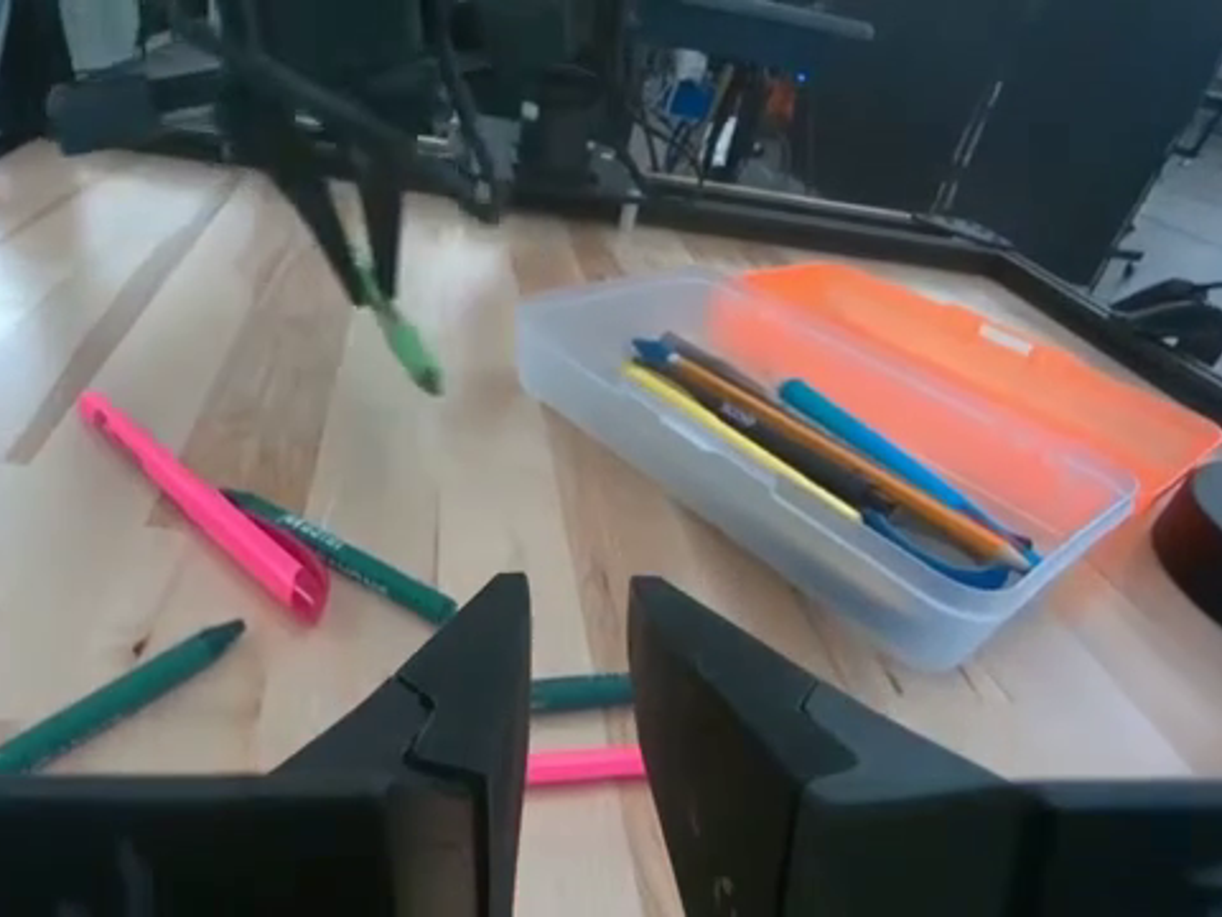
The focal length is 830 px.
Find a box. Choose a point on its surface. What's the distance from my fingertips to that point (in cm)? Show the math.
Where the fingertips would meet: at (582, 606), depth ≈ 10.9 cm
Box: at (925, 615), depth ≈ 23.3 cm
Forward = object depth - fingertip depth = 23.3 - 10.9 = 12.4 cm
Right of the fingertips ≈ 10.9 cm
Down from the fingertips ≈ 2.4 cm
Total distance = √(forward² + right² + down²) = √(12.4² + 10.9² + 2.4²) = 16.7 cm
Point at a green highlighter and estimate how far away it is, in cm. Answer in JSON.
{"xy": [82, 722], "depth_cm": 18.4}
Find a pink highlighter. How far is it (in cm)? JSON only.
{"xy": [276, 559], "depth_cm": 23.4}
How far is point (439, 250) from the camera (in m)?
0.500
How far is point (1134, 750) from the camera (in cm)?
24.0
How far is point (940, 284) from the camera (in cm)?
62.7
